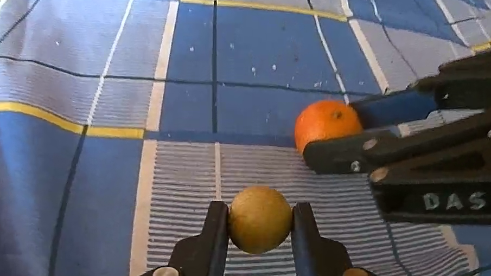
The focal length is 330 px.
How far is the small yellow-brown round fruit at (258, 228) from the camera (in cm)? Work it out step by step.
Actual span ~ 2.4 cm
Opposite edges: (255, 254), (264, 186)
Apparent span = sqrt((264 - 255)**2 + (254 - 186)**2) = 69 px
Distance from the camera = focal length * actual span / apparent span = 330 * 2.4 / 69 = 11.5 cm
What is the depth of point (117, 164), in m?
0.170
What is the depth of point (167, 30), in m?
0.257
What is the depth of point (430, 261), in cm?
15.6
